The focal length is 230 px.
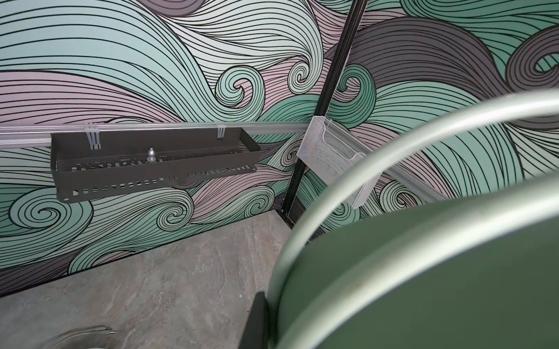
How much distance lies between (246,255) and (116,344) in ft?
1.309

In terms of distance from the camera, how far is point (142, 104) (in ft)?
1.689

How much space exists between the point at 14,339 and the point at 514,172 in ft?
3.627

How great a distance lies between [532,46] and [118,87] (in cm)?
82.5

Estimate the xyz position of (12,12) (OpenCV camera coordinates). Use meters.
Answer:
(-0.406, -0.231, 0.339)

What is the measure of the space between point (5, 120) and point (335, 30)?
0.798m

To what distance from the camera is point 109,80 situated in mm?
456

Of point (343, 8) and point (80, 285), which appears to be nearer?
point (80, 285)

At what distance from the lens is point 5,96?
382 millimetres

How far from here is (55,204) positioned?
1.721 feet

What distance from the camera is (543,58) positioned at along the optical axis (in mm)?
459

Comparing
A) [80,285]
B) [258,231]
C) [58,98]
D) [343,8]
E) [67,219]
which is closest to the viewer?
[58,98]

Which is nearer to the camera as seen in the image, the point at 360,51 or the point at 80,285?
the point at 80,285

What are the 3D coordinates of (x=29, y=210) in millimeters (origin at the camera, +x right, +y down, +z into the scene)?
(-551, 73, 499)

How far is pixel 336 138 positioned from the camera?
29.82 inches

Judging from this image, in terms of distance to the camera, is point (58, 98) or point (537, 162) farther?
point (537, 162)

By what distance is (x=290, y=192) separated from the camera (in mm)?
1038

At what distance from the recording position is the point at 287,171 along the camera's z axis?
0.975 meters

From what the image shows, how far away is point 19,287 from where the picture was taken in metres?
0.563

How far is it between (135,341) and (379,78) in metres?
0.900

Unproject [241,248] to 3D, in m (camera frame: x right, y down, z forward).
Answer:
(-0.134, 0.243, 0.833)

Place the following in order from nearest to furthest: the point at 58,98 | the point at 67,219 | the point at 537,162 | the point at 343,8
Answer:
the point at 58,98
the point at 537,162
the point at 67,219
the point at 343,8

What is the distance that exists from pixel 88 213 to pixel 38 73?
326 mm
